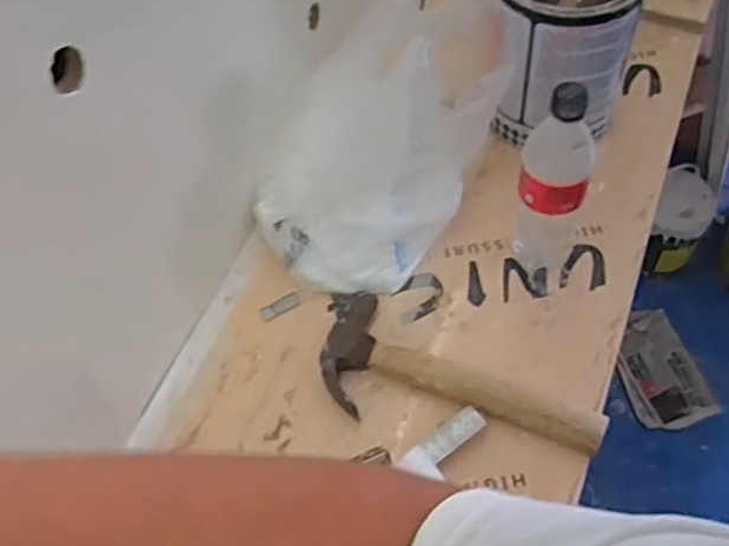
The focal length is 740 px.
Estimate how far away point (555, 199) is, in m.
0.667
